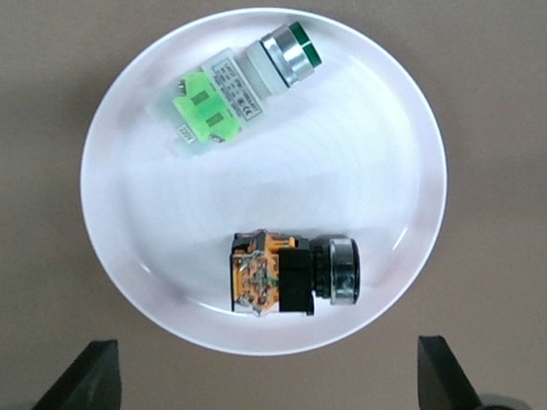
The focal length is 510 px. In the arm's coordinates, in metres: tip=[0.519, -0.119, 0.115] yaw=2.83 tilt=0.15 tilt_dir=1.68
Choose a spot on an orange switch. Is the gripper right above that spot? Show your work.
Orange switch: pixel (295, 273)
Where the gripper would land: (265, 216)
Error right in the picture ~ 0.014 m
Error up in the picture ~ -0.022 m
Picture right, in the arm's axes = (cos(yaw), sin(yaw)) = (cos(2.83), sin(2.83)) = (-0.952, 0.307)
Picture up, in the arm's axes = (-sin(yaw), cos(yaw)) = (-0.307, -0.952)
Move = error right * picture right + error up * picture up = 0.014 * (-0.952, 0.307) + (-0.022) * (-0.307, -0.952) = (-0.007, 0.025) m
Target = tip + move = (0.519, -0.119) + (-0.007, 0.025) = (0.512, -0.094) m
Distance to move = sqrt((-0.007)**2 + 0.025**2) = 0.026 m
Lined up (within 0.02 m)? 0.026 >= 0.02, so no
